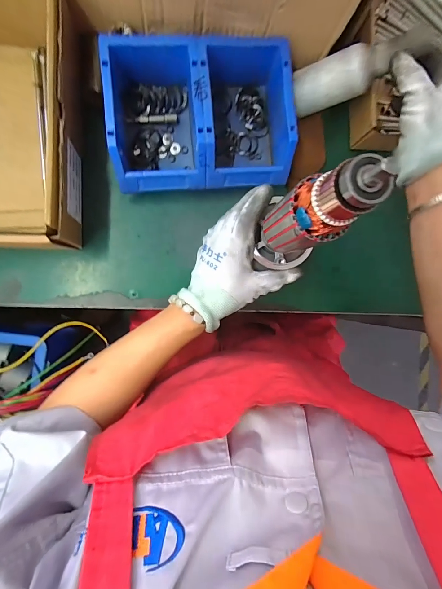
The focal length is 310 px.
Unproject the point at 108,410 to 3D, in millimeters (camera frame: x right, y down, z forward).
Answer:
(-114, 117, 310)

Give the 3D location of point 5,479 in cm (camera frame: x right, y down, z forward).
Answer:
(-17.0, 14.6, 24.2)

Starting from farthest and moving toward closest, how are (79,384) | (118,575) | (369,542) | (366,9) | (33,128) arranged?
(33,128) → (366,9) → (79,384) → (369,542) → (118,575)

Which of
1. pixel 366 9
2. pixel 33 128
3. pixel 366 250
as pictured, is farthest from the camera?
pixel 366 250

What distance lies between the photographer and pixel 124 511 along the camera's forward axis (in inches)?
7.01

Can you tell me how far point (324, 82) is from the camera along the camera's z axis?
14.38 inches

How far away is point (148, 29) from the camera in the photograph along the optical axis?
0.36 metres

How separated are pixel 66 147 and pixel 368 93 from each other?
14.55 inches

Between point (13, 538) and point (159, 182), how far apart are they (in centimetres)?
34.8

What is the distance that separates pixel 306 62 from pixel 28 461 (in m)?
0.53

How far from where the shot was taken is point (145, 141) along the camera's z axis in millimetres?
403

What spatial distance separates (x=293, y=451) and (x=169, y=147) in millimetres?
383

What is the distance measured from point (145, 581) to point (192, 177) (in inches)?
14.31

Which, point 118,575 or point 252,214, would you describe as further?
point 252,214

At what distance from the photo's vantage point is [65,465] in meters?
0.23

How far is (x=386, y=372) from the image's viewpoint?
27.89 inches

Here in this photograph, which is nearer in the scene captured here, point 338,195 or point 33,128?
point 338,195

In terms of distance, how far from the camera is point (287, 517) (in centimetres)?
19.2

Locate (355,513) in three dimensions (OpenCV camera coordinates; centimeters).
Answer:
(8.6, 14.0, 19.5)

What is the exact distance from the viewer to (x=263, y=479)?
0.704 ft

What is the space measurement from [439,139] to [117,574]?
424 millimetres

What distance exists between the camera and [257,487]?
207 millimetres
